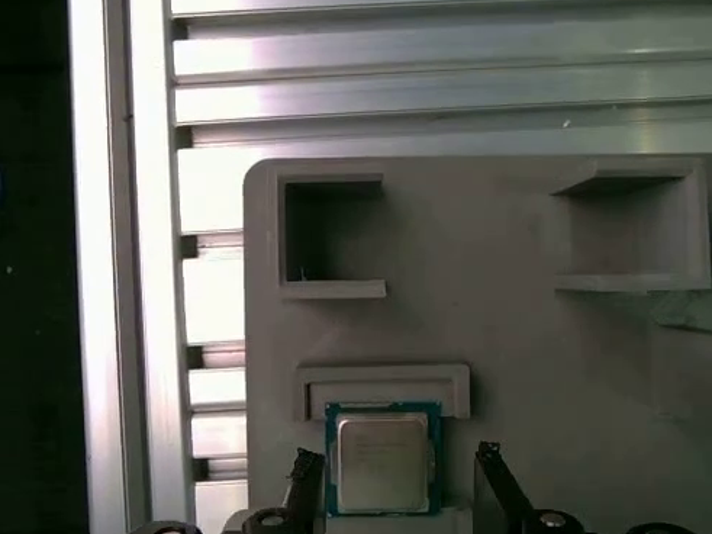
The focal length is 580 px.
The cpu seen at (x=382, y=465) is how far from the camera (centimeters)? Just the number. 18.6
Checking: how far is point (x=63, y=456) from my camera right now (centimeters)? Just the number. 105.1
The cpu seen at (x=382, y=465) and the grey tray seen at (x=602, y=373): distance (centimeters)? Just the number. 8.4
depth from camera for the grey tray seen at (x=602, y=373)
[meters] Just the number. 0.200
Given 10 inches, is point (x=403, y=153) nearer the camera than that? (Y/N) Y
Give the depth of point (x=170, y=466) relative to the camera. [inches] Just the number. 8.2
